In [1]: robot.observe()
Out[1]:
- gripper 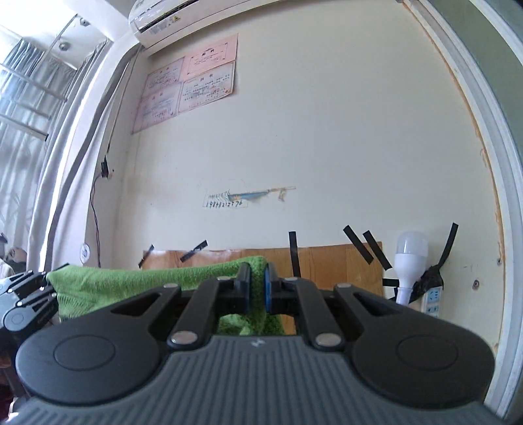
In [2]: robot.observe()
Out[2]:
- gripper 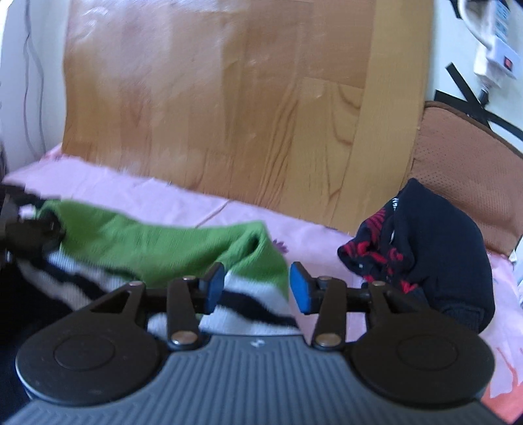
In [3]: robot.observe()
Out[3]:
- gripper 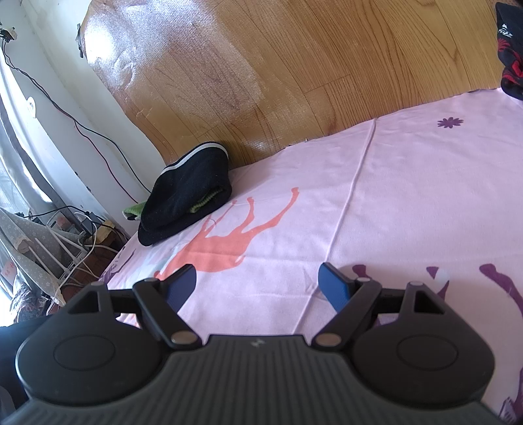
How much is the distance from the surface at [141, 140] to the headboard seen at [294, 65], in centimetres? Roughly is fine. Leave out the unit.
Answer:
45
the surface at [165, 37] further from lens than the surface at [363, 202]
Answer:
Yes
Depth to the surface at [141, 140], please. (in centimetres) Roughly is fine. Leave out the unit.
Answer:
57
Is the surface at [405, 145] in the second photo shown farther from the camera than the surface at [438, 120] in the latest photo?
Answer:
Yes
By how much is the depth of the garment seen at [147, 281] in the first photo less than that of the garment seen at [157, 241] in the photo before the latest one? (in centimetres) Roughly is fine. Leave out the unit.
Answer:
9
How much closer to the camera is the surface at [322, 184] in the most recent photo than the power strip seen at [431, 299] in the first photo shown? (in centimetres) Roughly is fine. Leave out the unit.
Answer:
10
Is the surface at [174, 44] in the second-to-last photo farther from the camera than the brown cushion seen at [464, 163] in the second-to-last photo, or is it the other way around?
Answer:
surface at [174, 44] in the second-to-last photo
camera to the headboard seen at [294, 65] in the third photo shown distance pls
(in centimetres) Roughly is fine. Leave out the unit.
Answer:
33
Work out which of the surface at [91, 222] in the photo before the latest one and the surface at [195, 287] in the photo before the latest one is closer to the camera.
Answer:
surface at [195, 287] in the photo before the latest one
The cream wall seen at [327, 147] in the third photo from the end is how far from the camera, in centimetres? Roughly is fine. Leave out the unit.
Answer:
54
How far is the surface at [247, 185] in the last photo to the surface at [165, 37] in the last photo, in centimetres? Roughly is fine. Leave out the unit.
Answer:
31
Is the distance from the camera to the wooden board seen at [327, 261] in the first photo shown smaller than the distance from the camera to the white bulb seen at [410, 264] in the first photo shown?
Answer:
No
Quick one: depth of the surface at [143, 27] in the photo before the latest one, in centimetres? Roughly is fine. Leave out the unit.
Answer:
29
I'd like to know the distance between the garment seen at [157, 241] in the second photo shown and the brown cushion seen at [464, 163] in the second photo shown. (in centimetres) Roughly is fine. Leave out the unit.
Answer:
42
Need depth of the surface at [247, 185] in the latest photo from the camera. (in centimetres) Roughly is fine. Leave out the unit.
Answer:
37
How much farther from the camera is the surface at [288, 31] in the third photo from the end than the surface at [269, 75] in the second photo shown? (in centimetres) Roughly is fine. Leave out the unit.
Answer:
36
